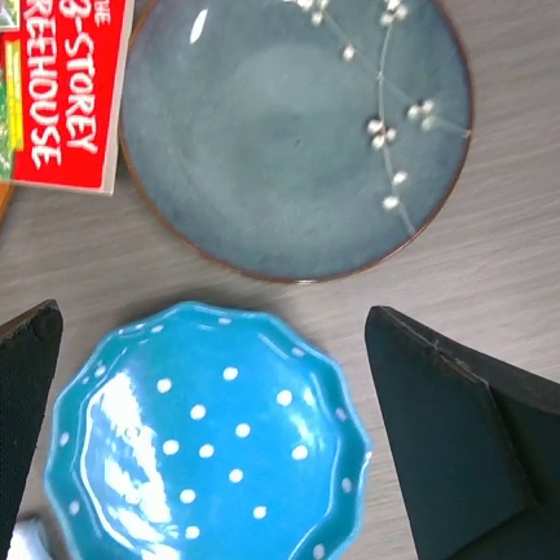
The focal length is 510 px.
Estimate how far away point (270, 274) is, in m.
0.302
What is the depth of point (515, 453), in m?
0.076
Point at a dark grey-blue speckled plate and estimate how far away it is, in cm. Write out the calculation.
Pixel: (299, 100)
Endpoints: (122, 109), (471, 109)
Size in pixels = 471 - 122 = 349 px
True size ≈ 20.8 cm
Distance = focal length * true size / size in pixels = 510 * 20.8 / 349 = 30.4 cm
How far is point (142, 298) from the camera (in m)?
0.328
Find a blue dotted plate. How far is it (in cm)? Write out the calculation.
Pixel: (210, 437)
Endpoints: (53, 431), (364, 431)
Size in pixels = 364 - 53 = 311 px
True size ≈ 18.7 cm
Distance = focal length * true size / size in pixels = 510 * 18.7 / 311 = 30.7 cm
